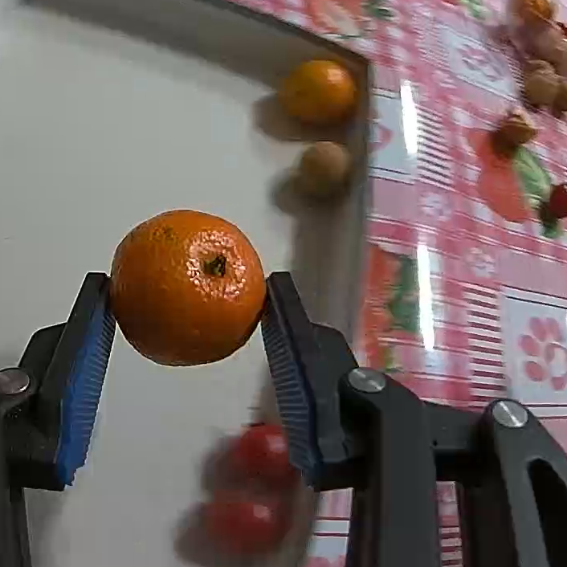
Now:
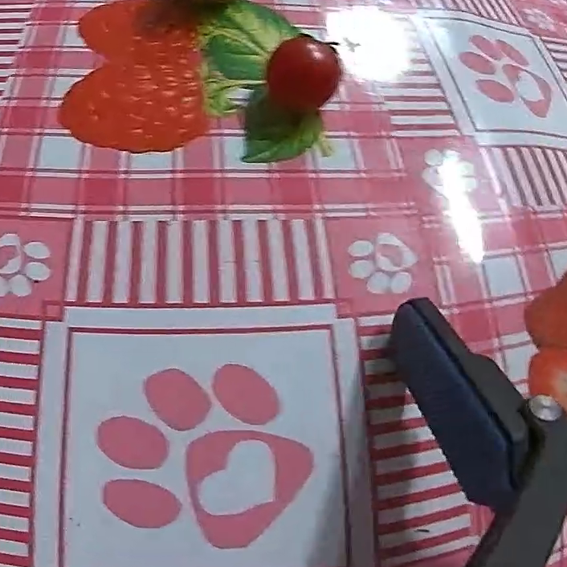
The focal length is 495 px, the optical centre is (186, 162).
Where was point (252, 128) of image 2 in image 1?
[542, 221]
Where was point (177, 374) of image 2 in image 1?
[538, 319]
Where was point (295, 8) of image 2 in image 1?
[543, 158]
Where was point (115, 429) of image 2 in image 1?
[524, 338]
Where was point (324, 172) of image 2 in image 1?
[565, 246]
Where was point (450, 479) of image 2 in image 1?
out of view
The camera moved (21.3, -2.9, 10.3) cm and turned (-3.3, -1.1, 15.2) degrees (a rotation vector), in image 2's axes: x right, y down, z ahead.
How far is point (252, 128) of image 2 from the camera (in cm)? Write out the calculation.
In image 1: (542, 221)
Lens distortion: too large to triangulate
Depth ≈ 14.7 cm
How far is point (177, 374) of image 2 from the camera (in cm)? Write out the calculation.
In image 1: (538, 319)
Lens distortion: too large to triangulate
Depth ≈ 10.6 cm
